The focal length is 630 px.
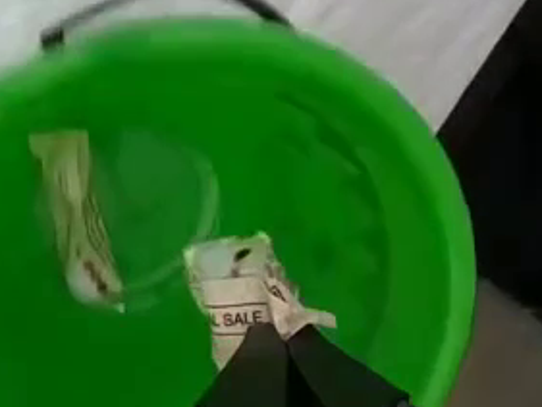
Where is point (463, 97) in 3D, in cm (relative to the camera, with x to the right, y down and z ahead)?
(10.0, -5.5, 34.2)

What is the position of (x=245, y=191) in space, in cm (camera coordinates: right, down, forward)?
(-1.1, -0.5, 26.7)

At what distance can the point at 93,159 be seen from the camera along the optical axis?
24.9cm

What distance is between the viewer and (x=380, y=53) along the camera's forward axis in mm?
307

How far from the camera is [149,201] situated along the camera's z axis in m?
0.26

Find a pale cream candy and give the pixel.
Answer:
(247, 288)

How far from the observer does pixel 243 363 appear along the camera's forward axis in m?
0.08

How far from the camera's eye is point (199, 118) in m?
0.25

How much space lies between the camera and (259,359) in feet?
0.28

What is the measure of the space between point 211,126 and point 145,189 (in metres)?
0.04

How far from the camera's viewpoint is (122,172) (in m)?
0.26

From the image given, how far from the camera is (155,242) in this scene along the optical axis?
0.27 meters
